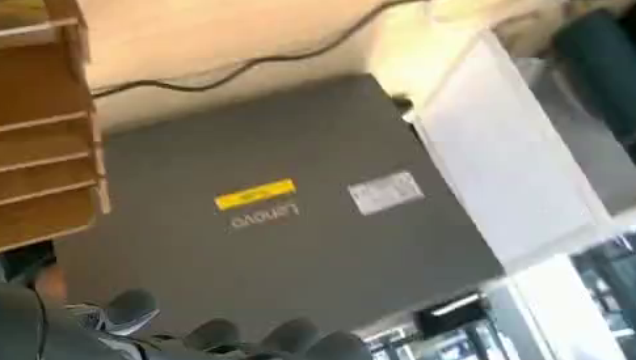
> What's the depth to the point at (318, 108)? Answer in meters. Use a full sentence.
The point at (318, 108) is at a depth of 0.579m.
> So how much further back is the point at (217, 263) than the point at (57, 87), then? Answer in meters. Use a full sentence.
The extra depth of the point at (217, 263) over the point at (57, 87) is 0.167m.
> How far from the camera would you say the point at (172, 172) is? Answer in meters. Use a full sentence.
The camera sees the point at (172, 172) at a depth of 0.507m.
> please estimate depth for the point at (297, 269)
Answer in meters. Use a full sentence.
Along the camera's viewing axis, the point at (297, 269) is 0.478m out.
> I'm wondering how far the point at (297, 269) is from the point at (172, 172). Answer in meters. Use a full sentence.
The straight-line distance between the point at (172, 172) and the point at (297, 269) is 0.144m.
> Tell me the distance from the camera to the point at (400, 185). Answer in meters. Use a full sentence.
The distance from the camera to the point at (400, 185) comes out to 0.545m.
> Depth reading at the point at (222, 246)? Answer in meters. Use a full sentence.
The distance between the lens and the point at (222, 246) is 0.475m.
> How far from the point at (318, 108) is the point at (217, 263)? Answer in meters. Use a full sentence.
The point at (318, 108) lies at a distance from the point at (217, 263) of about 0.200m.
